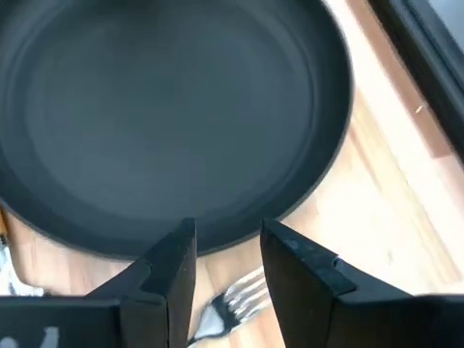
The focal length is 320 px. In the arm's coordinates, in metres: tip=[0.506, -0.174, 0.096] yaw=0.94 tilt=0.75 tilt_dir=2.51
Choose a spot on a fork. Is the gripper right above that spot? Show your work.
Fork: pixel (236, 305)
Where the gripper would land: (220, 264)
Offset right in the picture ≈ 0.010 m
Offset up in the picture ≈ -0.024 m
Picture right, in the arm's axes = (cos(yaw), sin(yaw)) = (cos(0.94), sin(0.94)) = (0.590, 0.808)
Picture up, in the arm's axes = (-sin(yaw), cos(yaw)) = (-0.808, 0.590)
Move = offset right · picture right + offset up · picture up = 0.010 · (0.590, 0.808) + (-0.024) · (-0.808, 0.590) = (0.025, -0.006) m
Goal = tip + move = (0.506, -0.174) + (0.025, -0.006) = (0.531, -0.180) m
Length of the move = √(0.025² + (-0.006)²) = 0.026 m
Lined up (within 0.02 m)? 0.026 ≥ 0.02, so no
